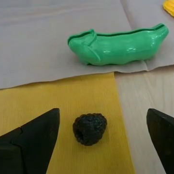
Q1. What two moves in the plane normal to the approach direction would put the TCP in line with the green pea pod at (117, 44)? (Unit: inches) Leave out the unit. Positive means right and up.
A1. [+0.6, +1.8]

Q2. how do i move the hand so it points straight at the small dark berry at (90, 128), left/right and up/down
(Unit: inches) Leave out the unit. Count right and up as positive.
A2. [-0.4, -0.4]

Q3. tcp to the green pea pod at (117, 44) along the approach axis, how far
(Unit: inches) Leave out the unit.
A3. 1.9

